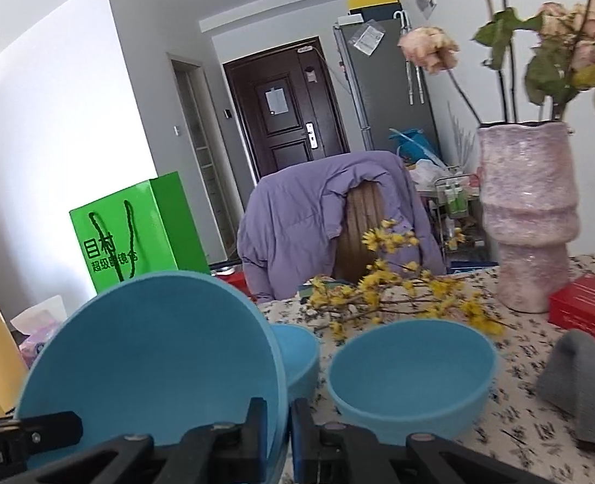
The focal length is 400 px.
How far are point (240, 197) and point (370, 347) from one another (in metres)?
4.133

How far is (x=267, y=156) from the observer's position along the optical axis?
488.2 cm

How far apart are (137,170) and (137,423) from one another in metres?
2.852

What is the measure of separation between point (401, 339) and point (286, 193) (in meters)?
0.877

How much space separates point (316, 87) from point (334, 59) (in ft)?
1.361

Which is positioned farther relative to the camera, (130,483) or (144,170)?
(144,170)

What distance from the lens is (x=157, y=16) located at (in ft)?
10.379

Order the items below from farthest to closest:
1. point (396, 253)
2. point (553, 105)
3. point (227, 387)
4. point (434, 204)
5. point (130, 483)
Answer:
point (434, 204) > point (396, 253) > point (553, 105) > point (227, 387) > point (130, 483)

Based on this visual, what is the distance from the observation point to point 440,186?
6.067 feet

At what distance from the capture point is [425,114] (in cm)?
280.9

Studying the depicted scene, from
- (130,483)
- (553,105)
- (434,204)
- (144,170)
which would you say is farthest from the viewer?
(144,170)

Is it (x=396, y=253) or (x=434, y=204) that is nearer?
(x=396, y=253)

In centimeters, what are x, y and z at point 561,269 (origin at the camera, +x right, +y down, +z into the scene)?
(33.9, 2.1, 44.1)

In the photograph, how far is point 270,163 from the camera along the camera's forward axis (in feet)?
16.065

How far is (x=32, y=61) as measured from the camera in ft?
8.467

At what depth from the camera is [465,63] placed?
5.461 ft

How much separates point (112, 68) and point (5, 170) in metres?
1.436

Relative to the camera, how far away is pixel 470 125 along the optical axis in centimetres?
188.0

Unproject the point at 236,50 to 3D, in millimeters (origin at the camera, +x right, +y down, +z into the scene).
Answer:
(-695, -2367, 4521)

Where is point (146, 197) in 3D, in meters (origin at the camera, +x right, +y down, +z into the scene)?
(-0.211, -0.067, 0.542)

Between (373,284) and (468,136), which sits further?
(468,136)

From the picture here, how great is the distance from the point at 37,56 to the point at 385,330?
3512mm

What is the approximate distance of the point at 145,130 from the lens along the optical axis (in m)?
2.695
